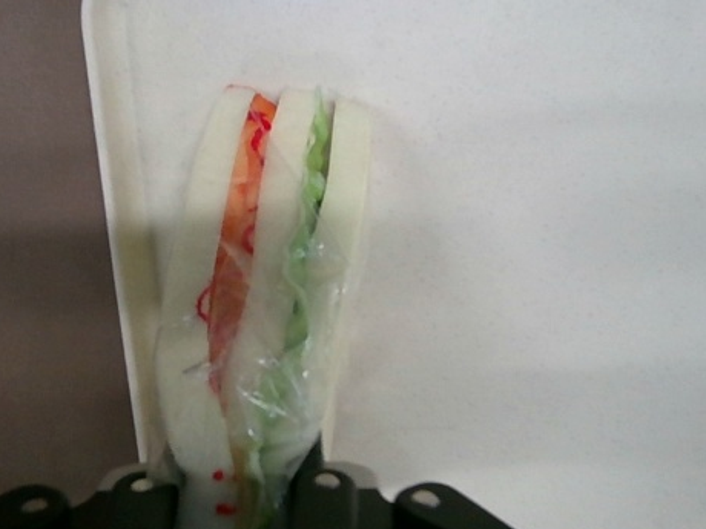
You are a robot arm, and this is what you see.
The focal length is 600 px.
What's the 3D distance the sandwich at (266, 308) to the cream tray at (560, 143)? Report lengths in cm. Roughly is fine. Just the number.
12
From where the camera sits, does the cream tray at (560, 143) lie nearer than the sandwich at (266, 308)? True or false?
False
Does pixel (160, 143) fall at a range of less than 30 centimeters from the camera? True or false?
True
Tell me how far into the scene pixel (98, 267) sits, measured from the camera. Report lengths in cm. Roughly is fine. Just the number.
21
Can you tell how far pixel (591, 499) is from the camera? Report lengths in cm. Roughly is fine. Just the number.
23
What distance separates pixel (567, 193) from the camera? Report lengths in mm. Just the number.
206
